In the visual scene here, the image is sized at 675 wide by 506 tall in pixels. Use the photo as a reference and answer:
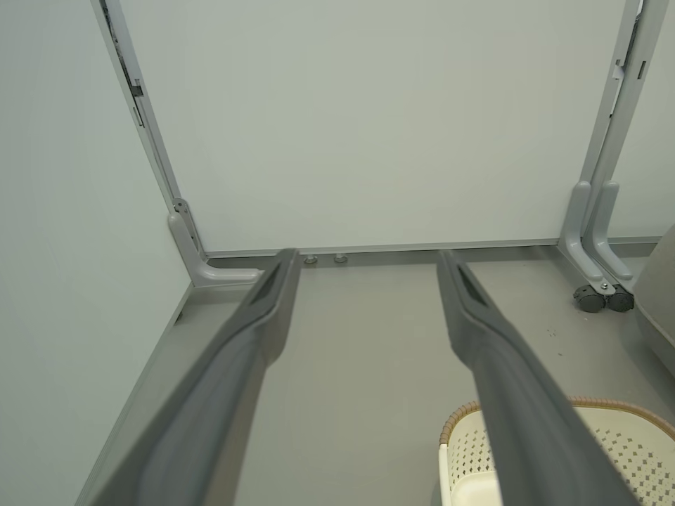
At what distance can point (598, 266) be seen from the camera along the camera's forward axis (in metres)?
0.778

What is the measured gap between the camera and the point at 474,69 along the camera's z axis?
2.141ft

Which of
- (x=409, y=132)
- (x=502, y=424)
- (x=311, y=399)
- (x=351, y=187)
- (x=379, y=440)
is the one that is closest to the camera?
(x=502, y=424)

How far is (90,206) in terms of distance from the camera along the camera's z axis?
513 millimetres

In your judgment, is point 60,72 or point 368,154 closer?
point 60,72

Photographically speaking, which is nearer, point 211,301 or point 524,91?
point 524,91

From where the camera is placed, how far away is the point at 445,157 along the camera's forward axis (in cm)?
75.4

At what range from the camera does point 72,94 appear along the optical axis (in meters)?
0.482

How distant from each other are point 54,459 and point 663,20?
120.3cm

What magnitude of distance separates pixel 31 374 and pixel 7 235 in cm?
16.0

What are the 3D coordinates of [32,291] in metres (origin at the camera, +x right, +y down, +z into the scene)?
(-0.356, 0.045, 0.410)

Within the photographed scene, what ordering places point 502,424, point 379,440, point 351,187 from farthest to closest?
point 351,187 → point 379,440 → point 502,424

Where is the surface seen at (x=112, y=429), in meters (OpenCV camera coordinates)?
(-0.336, 0.265, 0.526)

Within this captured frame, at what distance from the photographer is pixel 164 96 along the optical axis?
0.712m

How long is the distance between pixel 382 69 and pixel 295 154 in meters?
0.255

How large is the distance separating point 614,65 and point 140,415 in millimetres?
1135

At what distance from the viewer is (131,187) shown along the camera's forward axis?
2.015 ft

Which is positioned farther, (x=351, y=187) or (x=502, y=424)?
(x=351, y=187)

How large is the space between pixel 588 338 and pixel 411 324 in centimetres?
36.5

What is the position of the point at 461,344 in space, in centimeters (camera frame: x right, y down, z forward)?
(3.1, 2.3, 8.5)

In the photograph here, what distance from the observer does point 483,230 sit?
852 millimetres

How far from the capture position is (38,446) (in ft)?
1.314

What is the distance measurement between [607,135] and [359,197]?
571mm
